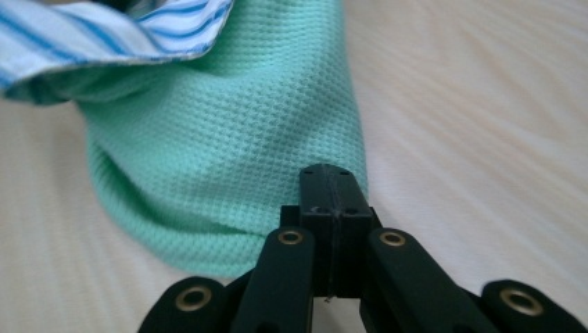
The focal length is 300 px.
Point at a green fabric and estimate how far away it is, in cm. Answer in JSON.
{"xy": [211, 125], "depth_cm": 8.5}
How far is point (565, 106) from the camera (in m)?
0.13
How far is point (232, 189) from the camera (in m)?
0.09
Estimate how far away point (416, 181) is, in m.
0.12
